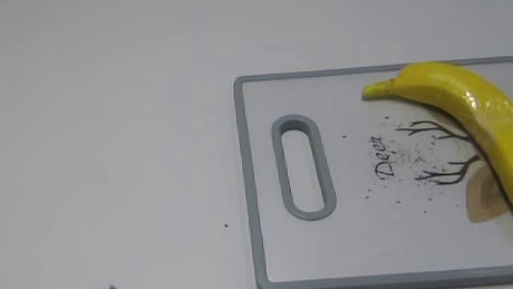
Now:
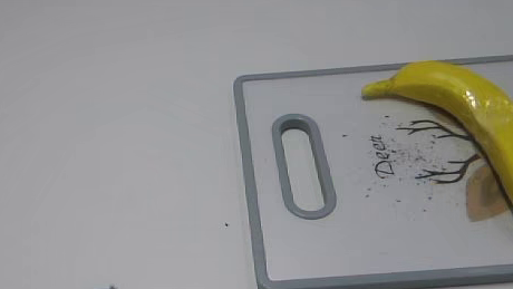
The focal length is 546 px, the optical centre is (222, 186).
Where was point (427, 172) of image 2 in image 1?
[427, 173]
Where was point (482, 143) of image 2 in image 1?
[482, 144]
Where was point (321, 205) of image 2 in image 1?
[321, 206]
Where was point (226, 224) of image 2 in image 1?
[226, 225]
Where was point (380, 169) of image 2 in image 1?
[380, 170]
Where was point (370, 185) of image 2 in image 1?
[370, 186]
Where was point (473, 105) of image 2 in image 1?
[473, 106]
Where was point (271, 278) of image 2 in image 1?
[271, 279]
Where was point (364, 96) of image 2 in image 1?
[363, 97]
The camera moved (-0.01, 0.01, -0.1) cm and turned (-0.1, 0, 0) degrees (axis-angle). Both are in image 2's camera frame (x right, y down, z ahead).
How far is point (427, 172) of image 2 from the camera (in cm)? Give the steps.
In image 1: (427, 173)
Lens distortion: small
Corrected for the turn = (427, 173) rotated by (0.1, 0, 0) degrees = (427, 172)
Shift in x = 427 - 427 = 0 px, too small to triangulate
Estimated depth ~ 42.4 cm
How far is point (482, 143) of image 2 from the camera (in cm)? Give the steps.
In image 1: (482, 144)
Lens distortion: small
Corrected for the turn = (482, 144) rotated by (0.1, 0, 0) degrees = (482, 143)
Shift in x = 482 - 482 = 0 px, too small to triangulate
Estimated depth ~ 42.9 cm
